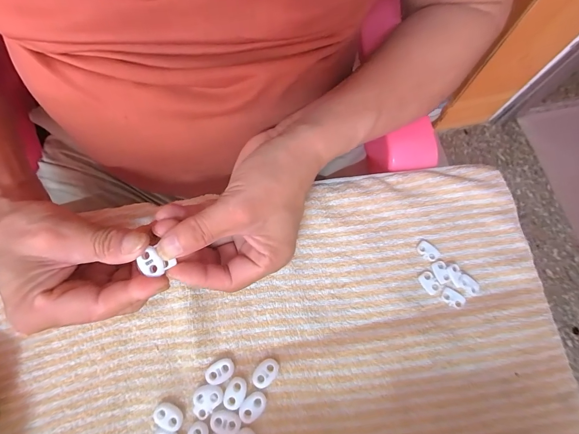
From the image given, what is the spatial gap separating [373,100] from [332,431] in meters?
0.252

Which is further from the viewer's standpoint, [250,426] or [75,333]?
[75,333]

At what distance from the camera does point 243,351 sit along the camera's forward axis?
23.7 cm

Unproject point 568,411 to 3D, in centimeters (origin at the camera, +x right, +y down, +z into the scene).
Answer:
(20.9, 14.6, 22.3)

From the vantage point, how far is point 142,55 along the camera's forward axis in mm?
201

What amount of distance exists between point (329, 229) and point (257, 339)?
0.109 metres

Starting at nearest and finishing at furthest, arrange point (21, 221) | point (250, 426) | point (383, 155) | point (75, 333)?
point (21, 221) < point (250, 426) < point (75, 333) < point (383, 155)

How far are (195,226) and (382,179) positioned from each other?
0.570ft

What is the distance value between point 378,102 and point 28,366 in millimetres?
344

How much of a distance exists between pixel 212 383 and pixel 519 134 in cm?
101.6

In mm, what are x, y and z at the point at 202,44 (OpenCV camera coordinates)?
(-59, -118, 203)

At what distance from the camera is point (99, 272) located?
222 mm

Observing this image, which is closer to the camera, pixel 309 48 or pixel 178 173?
pixel 309 48

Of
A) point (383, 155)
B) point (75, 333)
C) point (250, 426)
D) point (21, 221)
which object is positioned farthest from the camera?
point (383, 155)

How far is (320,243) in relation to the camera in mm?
262

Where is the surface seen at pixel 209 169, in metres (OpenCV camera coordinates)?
(-0.073, -0.044, 0.272)

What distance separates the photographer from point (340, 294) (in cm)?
24.8

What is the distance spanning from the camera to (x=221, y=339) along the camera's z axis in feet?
0.786

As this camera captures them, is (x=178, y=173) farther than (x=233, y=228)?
Yes

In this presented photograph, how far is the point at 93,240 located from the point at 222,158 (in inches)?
4.70

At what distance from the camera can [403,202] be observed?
0.876 feet

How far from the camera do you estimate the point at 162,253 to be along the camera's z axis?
0.642 feet

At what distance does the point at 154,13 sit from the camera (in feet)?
0.619
